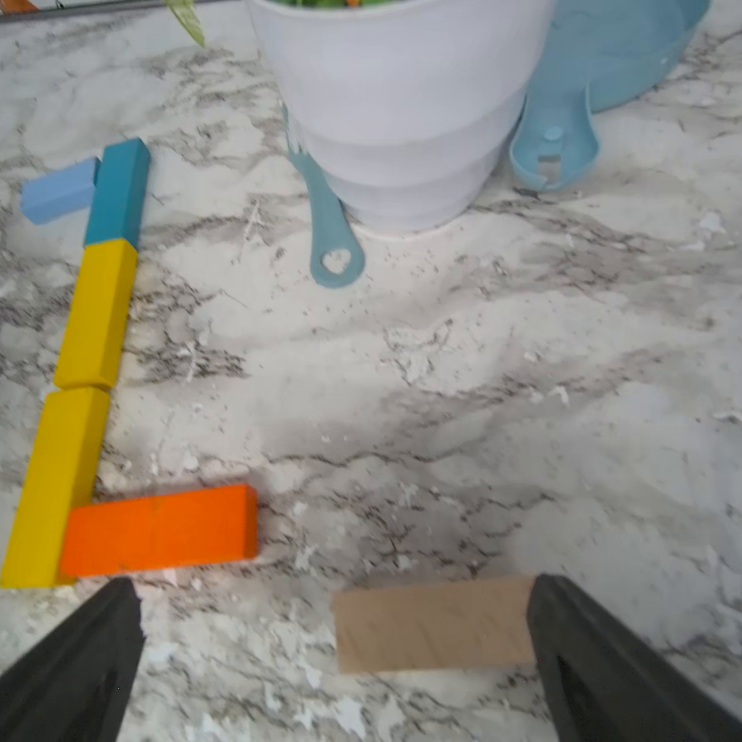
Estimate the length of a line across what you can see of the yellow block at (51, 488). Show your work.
Physical size ≈ 3.4 cm
Edge pixels: (24, 483), (91, 497)
Size in the image = √((91 - 24)² + (497 - 483)²) = 68 px
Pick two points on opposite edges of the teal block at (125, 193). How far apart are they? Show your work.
Physical size ≈ 3.2 cm
Edge pixels: (96, 189), (144, 197)
Size in the image = √((144 - 96)² + (197 - 189)²) = 49 px
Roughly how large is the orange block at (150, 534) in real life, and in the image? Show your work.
Physical size ≈ 9.1 cm
Edge pixels: (64, 546), (256, 520)
Size in the image = √((256 - 64)² + (546 - 520)²) = 194 px
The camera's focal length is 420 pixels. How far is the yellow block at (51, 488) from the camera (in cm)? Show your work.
Distance from the camera = focal length · physical size / size in the image = 420 · 3.4 / 68 = 21.0 cm
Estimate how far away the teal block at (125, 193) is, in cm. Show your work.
Distance from the camera = focal length · physical size / size in the image = 420 · 3.2 / 49 = 27.4 cm
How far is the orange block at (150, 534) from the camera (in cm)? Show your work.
Distance from the camera = focal length · physical size / size in the image = 420 · 9.1 / 194 = 19.7 cm
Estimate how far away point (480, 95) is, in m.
0.156
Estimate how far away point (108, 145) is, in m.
0.303
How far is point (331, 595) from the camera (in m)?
0.172
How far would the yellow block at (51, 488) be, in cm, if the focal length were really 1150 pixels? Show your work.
Distance from the camera = focal length · physical size / size in the image = 1150 · 3.4 / 68 = 57.5 cm
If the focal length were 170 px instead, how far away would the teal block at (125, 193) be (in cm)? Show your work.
Distance from the camera = focal length · physical size / size in the image = 170 · 3.2 / 49 = 11.1 cm
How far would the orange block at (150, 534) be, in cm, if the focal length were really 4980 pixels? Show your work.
Distance from the camera = focal length · physical size / size in the image = 4980 · 9.1 / 194 = 233.6 cm
